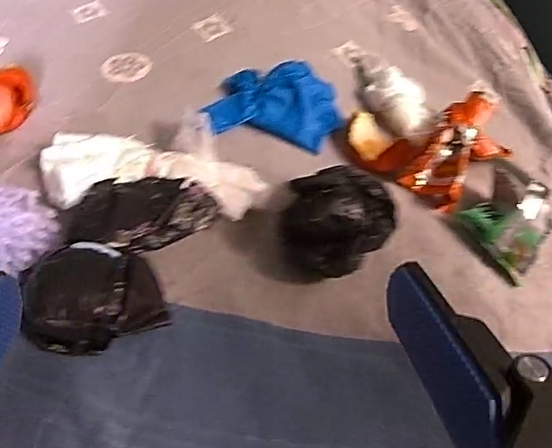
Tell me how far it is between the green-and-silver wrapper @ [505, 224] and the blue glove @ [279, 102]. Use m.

around 0.20 m

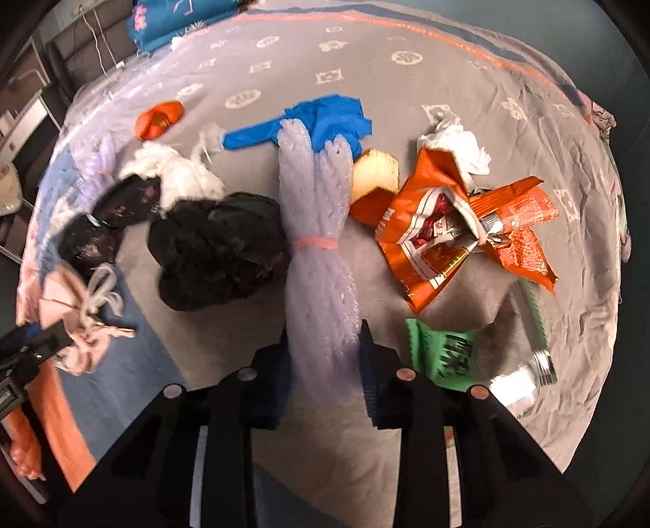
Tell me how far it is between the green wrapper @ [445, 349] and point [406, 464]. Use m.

around 0.07 m

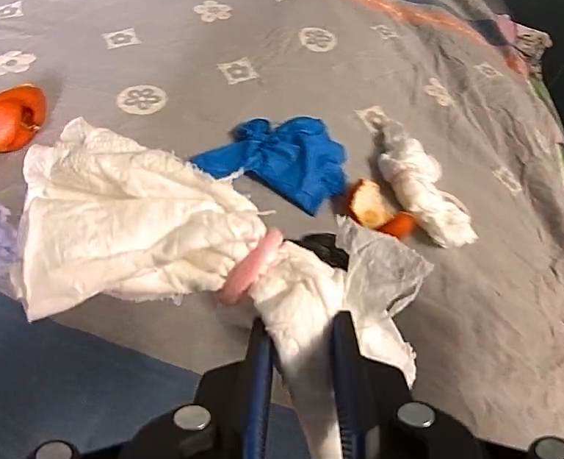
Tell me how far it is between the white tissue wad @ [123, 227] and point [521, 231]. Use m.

around 0.40 m

